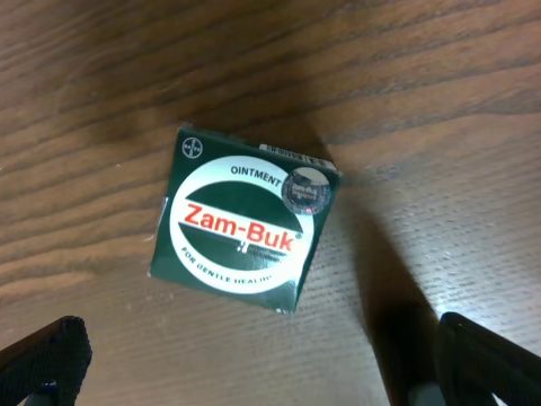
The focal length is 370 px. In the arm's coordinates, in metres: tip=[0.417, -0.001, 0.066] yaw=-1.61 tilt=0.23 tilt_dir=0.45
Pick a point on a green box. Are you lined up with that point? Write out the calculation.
Green box: at (251, 192)
Spot straight below the gripper: (264, 259)
Error right in the image ≈ -0.006 m
Error up in the image ≈ 0.026 m
Image right, in the arm's axes = (cos(yaw), sin(yaw)) = (cos(-1.61), sin(-1.61)) = (-0.039, -0.999)
Image up, in the arm's axes = (-sin(yaw), cos(yaw)) = (0.999, -0.039)
Move = error right · image right + error up · image up = -0.006 · (-0.039, -0.999) + 0.026 · (0.999, -0.039) = (0.026, 0.005) m
Goal = tip + move = (0.417, -0.001) + (0.026, 0.005) = (0.443, 0.004) m
Distance to move = √(0.026² + 0.005²) = 0.026 m
Lined up (within 0.02 m)? 0.026 ≥ 0.02, so no
